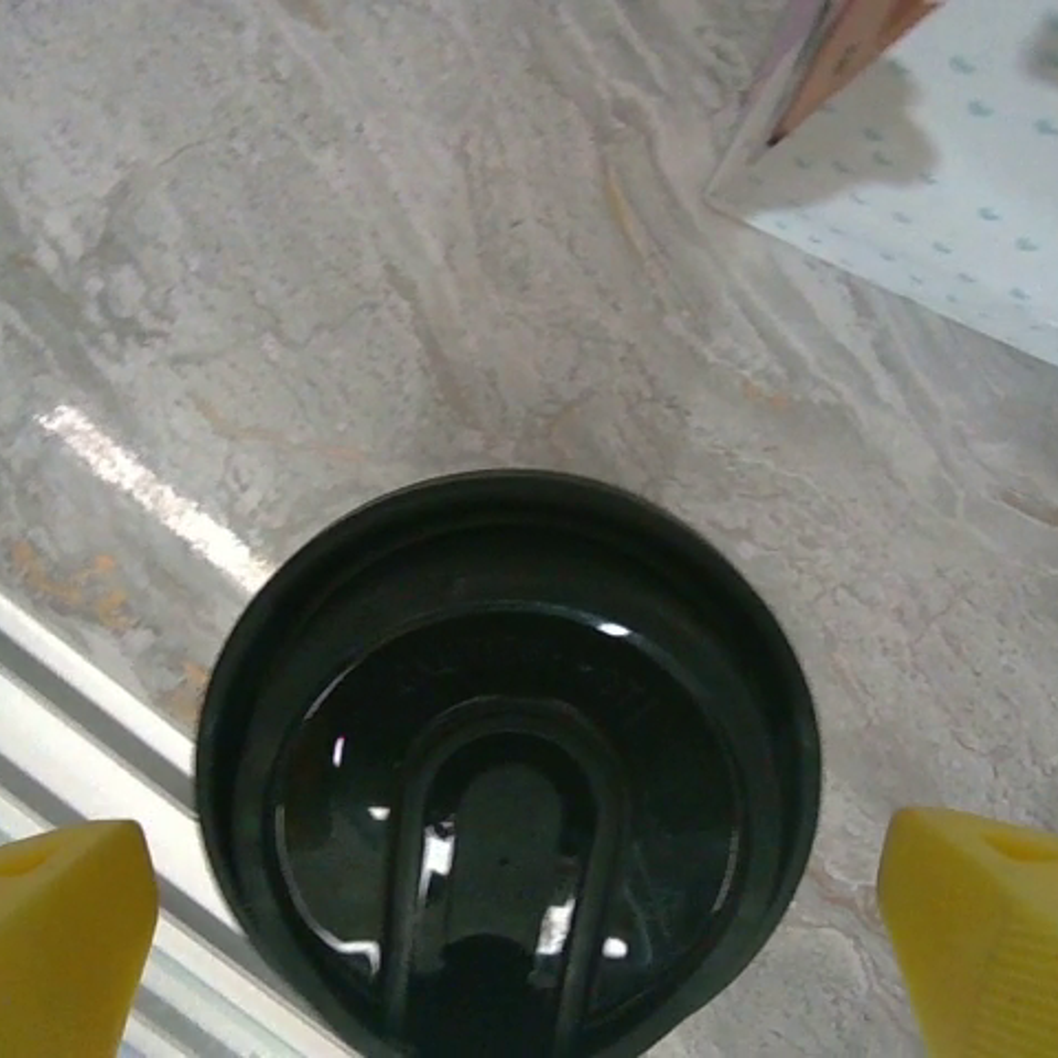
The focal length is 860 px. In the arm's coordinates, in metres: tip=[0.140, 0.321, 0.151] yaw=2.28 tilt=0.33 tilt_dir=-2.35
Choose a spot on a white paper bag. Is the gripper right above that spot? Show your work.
White paper bag: pixel (1006, 175)
Spot straight below the gripper: (520, 789)
Gap right in the image ≈ 0.073 m
Gap up in the image ≈ 0.082 m
Image right, in the arm's axes = (cos(yaw), sin(yaw)) = (cos(2.28), sin(2.28)) = (-0.651, 0.759)
Image up, in the arm's axes = (-sin(yaw), cos(yaw)) = (-0.759, -0.651)
Move = gap right × image right + gap up × image up = 0.073 × (-0.651, 0.759) + 0.082 × (-0.759, -0.651) = (-0.110, 0.002) m
New position = tip + move = (0.140, 0.321) + (-0.110, 0.002) = (0.030, 0.323) m
Length of the move = √((-0.110)² + 0.002²) = 0.110 m
Lined up (within 0.02 m)? 0.110 ≥ 0.02, so no
